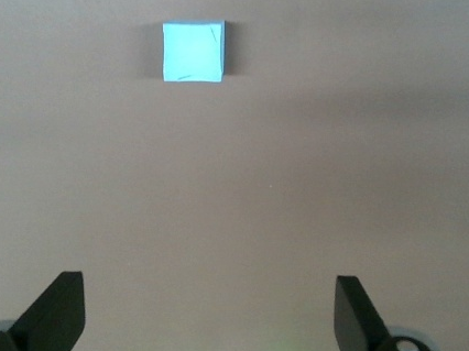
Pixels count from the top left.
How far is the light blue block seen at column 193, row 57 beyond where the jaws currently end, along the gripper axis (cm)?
Roughly 28.8 centimeters.
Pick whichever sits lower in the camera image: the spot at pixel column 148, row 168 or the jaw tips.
The jaw tips.
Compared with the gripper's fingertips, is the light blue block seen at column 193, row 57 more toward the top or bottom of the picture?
Top.
